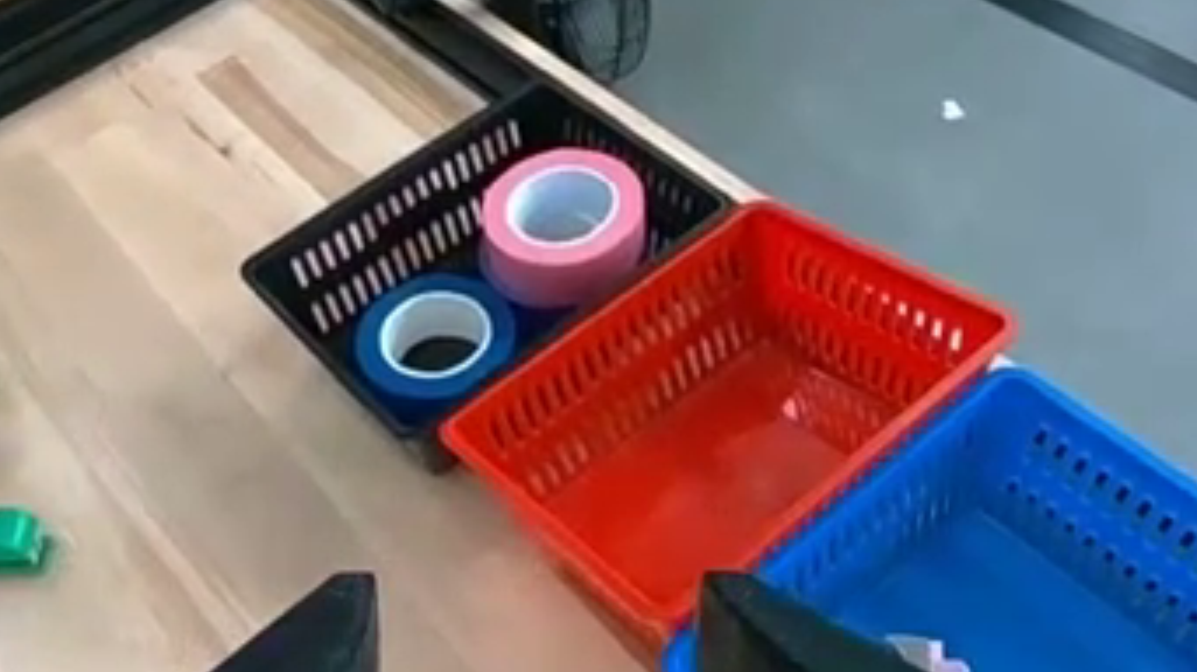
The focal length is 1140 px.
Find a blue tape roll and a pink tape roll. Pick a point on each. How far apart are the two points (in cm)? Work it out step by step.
Blue tape roll: at (442, 302), depth ≈ 45.0 cm
Pink tape roll: at (568, 211), depth ≈ 44.7 cm
Gap in the image plane ≈ 6.1 cm
Depth gap = 45.0 - 44.7 = 0.3 cm
Total distance = √(gap in the image plane² + depth gap²) = √(6.1² + 0.3²) = 6.1 cm
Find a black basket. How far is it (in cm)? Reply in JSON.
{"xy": [397, 232], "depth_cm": 46.9}
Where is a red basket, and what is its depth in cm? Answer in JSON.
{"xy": [722, 397], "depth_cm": 43.0}
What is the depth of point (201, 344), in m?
0.49
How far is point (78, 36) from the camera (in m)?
0.62
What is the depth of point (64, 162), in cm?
57.8
